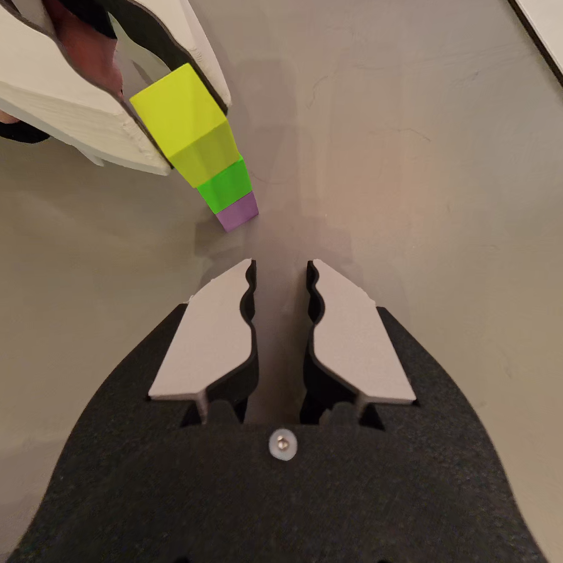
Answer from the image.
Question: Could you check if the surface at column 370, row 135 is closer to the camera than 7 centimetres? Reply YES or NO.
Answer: NO

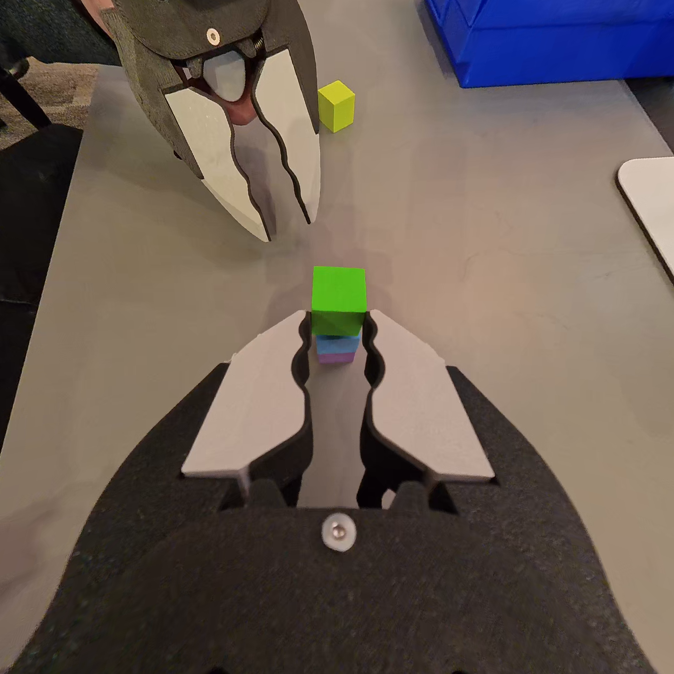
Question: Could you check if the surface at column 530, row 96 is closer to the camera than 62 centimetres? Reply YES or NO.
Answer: YES

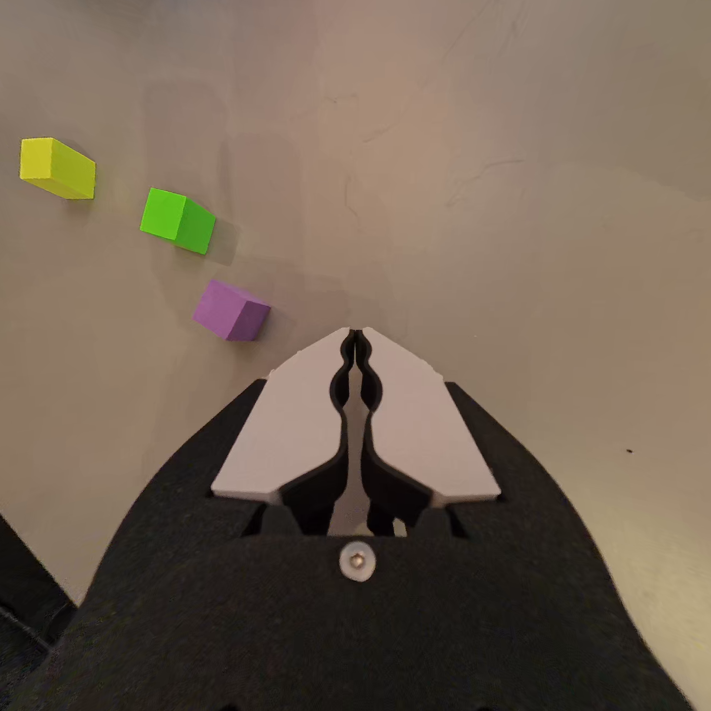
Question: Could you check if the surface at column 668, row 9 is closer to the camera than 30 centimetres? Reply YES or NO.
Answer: YES

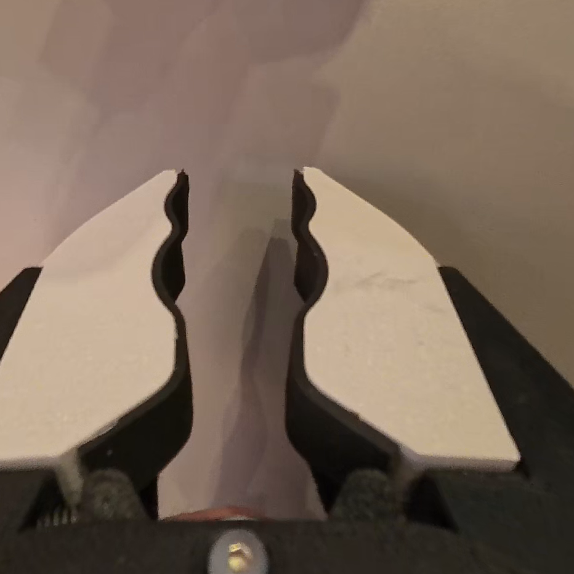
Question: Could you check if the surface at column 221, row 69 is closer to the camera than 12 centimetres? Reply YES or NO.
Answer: NO

